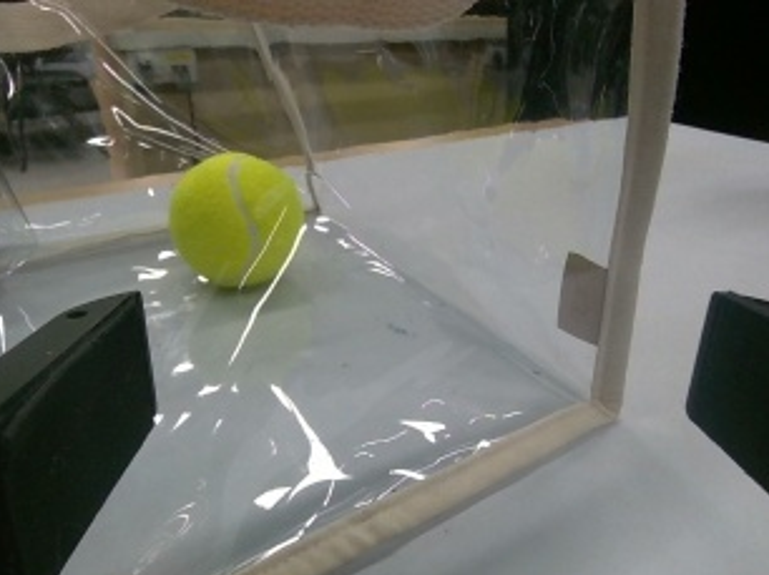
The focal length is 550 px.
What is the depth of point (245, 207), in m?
0.265
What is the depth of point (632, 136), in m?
0.157
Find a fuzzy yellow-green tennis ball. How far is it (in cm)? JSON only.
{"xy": [234, 202], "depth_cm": 26.3}
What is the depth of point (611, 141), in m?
0.172
